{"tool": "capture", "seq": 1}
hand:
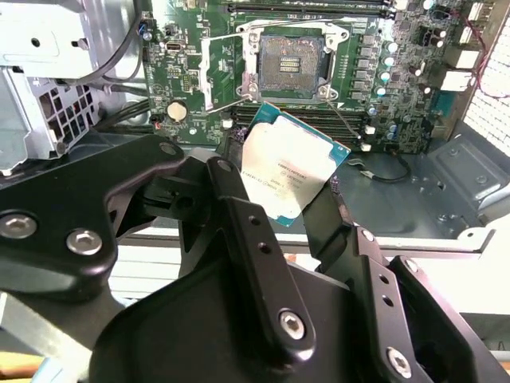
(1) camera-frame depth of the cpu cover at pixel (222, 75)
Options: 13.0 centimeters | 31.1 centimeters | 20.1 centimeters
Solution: 31.1 centimeters
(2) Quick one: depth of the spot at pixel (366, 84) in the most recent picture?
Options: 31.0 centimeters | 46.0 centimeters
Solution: 31.0 centimeters
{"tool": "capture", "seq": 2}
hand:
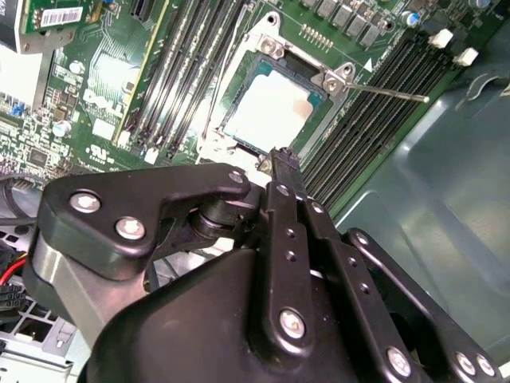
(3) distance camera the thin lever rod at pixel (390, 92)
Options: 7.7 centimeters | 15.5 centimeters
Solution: 15.5 centimeters
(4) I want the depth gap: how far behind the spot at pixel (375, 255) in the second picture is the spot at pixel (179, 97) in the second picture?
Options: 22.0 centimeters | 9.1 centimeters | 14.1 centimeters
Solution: 9.1 centimeters
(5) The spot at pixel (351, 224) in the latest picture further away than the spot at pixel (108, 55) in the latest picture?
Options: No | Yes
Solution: Yes
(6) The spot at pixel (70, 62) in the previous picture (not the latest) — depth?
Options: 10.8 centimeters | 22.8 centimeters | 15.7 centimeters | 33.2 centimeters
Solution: 22.8 centimeters
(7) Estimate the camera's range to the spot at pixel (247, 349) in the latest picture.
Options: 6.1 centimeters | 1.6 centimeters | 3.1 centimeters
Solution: 6.1 centimeters
